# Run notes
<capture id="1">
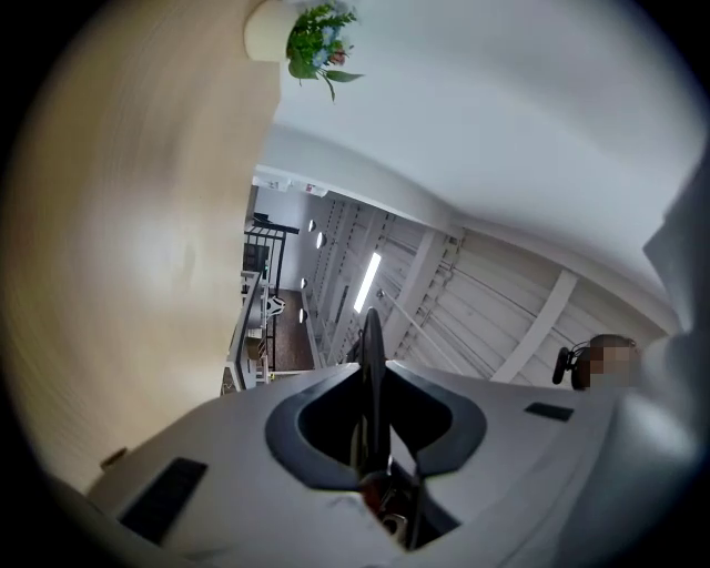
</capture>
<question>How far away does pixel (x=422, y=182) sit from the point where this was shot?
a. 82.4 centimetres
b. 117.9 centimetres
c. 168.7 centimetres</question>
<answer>b</answer>
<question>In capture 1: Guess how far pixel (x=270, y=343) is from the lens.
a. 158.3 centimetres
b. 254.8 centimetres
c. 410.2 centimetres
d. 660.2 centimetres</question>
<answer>c</answer>
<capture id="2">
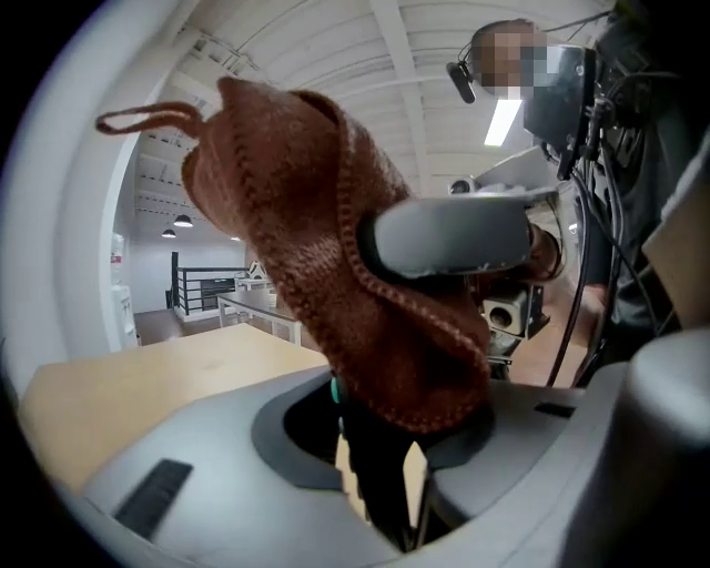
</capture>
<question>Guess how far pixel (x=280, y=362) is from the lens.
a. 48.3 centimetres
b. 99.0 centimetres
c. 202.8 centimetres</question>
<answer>a</answer>
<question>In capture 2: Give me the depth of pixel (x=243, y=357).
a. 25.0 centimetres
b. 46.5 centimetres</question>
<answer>b</answer>
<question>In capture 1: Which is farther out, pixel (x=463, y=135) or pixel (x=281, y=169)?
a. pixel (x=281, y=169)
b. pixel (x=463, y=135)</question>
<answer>a</answer>
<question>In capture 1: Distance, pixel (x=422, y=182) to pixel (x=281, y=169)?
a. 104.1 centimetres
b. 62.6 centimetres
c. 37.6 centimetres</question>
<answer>a</answer>
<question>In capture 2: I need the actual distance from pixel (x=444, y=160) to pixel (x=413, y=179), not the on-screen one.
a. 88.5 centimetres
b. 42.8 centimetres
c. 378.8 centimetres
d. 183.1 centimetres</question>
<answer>a</answer>
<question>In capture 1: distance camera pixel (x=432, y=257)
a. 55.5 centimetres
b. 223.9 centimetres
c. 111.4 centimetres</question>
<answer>b</answer>
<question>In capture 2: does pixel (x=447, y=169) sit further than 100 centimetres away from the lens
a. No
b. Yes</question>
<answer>b</answer>
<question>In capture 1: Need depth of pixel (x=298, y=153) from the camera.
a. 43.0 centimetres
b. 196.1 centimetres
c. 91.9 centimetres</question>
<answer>c</answer>
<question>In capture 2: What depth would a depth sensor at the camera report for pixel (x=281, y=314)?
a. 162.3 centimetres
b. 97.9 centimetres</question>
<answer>b</answer>
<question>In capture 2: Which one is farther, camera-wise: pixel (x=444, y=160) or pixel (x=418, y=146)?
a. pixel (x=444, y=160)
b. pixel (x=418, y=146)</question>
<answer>a</answer>
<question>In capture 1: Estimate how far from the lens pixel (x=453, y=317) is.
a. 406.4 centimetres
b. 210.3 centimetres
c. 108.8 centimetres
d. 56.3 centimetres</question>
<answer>b</answer>
